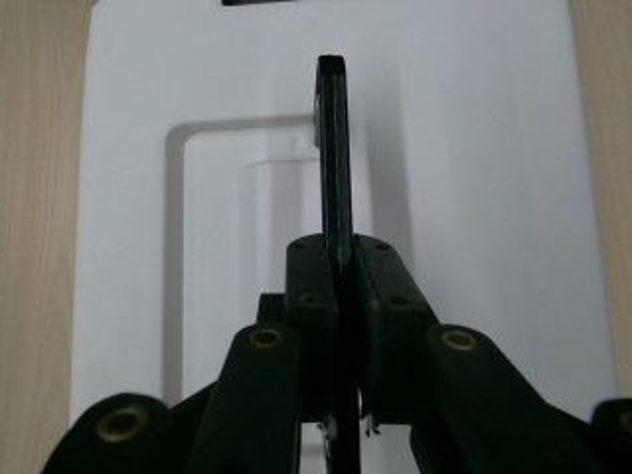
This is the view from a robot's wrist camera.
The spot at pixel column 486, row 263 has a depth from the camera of 0.147 m.
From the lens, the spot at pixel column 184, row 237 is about 0.151 m away.
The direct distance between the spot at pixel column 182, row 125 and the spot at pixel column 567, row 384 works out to 0.152 m.
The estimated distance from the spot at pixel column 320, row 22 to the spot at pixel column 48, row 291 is 0.261 m.
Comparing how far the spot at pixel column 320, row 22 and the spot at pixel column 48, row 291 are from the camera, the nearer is the spot at pixel column 320, row 22.
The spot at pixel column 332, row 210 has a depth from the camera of 0.100 m.
